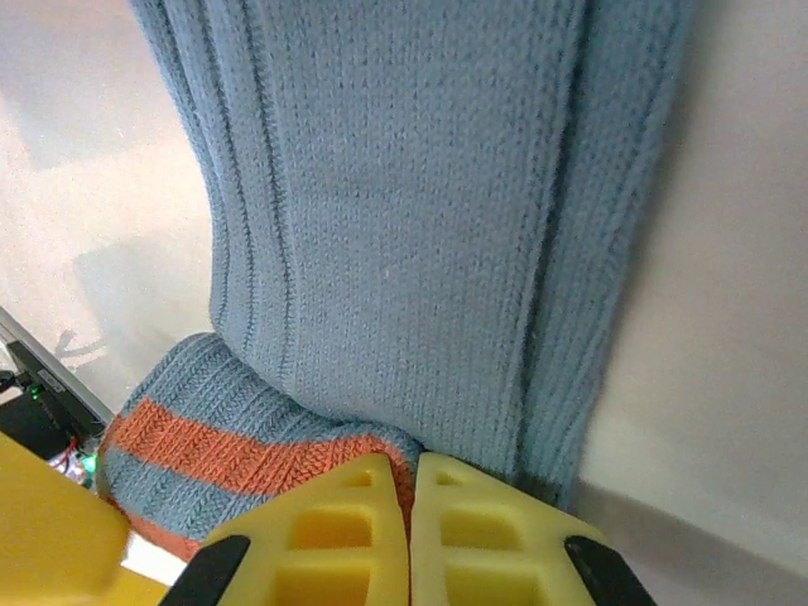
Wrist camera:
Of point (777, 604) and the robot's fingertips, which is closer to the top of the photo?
the robot's fingertips

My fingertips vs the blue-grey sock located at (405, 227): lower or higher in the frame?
lower

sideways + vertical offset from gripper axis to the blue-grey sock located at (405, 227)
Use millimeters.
left by 1 mm, up by 49 mm

